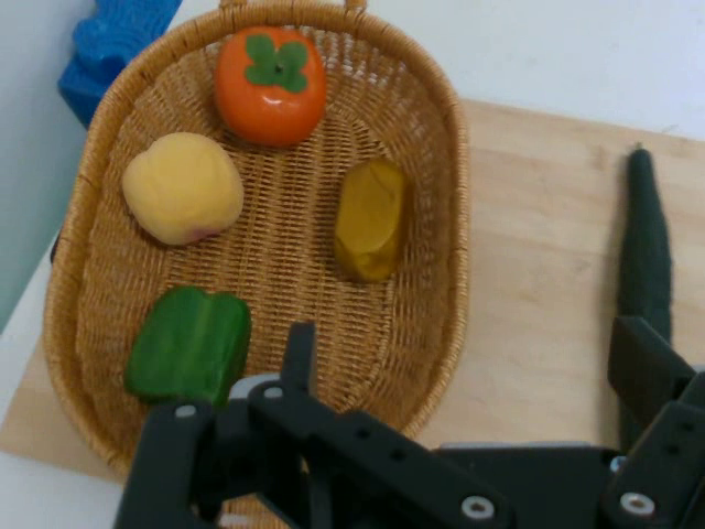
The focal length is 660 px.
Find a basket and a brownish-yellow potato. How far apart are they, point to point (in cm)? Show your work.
Basket: at (392, 335), depth ≈ 47.3 cm
Brownish-yellow potato: at (376, 195), depth ≈ 45.8 cm
Difference in the image plane ≈ 9.9 cm
Depth difference = 47.3 - 45.8 = 1.5 cm
Straight-line distance = √(difference in the image plane² + depth difference²) = √(9.9² + 1.5²) = 10.0 cm
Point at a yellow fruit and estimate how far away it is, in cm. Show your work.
Pixel: (182, 186)
Edges: (137, 218), (230, 159)
Size in pixels = √((230 - 137)² + (218 - 159)²) = 110 px
Real size ≈ 7.6 cm
Depth = focal length · real size / size in pixels = 660 · 7.6 / 110 = 45.6 cm
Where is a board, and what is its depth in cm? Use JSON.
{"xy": [546, 173], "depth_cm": 53.0}
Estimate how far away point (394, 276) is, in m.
0.488
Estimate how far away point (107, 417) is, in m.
0.420
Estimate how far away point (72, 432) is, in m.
0.468
